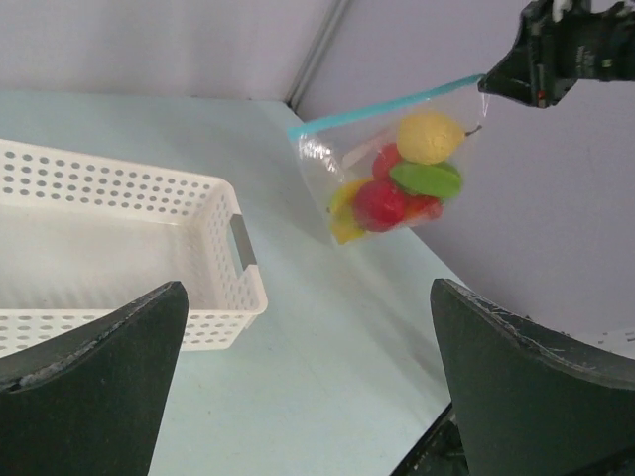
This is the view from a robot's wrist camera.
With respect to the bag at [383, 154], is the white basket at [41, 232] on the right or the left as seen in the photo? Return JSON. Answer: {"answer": "left"}
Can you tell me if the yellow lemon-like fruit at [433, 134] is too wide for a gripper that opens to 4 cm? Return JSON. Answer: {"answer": true}
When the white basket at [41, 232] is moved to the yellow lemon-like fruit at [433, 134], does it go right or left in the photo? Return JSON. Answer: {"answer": "right"}
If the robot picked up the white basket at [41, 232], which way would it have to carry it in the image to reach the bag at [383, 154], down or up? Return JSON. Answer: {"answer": "up"}
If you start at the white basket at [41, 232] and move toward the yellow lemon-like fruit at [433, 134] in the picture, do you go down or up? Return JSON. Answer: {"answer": "up"}
